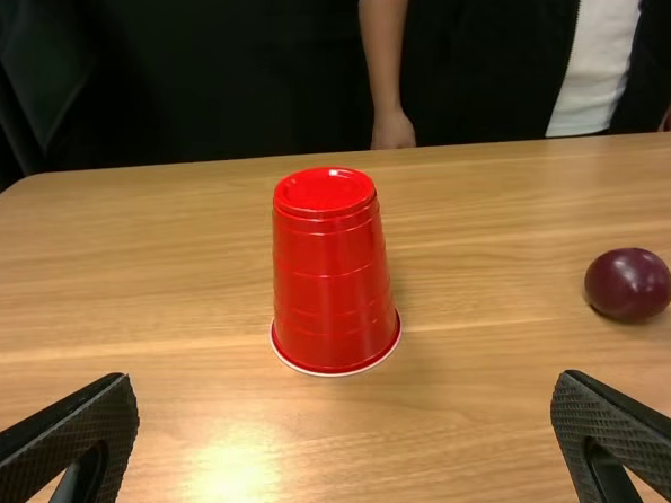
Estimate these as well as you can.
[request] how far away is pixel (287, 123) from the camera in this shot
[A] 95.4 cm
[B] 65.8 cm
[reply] [B] 65.8 cm
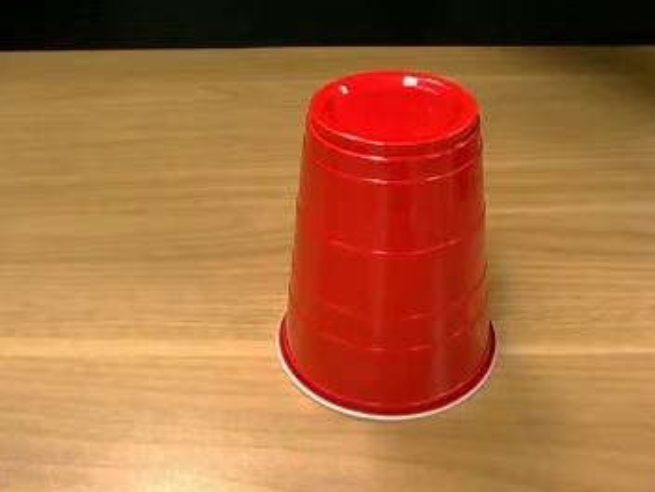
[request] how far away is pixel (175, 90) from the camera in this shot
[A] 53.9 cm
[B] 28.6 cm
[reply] [A] 53.9 cm
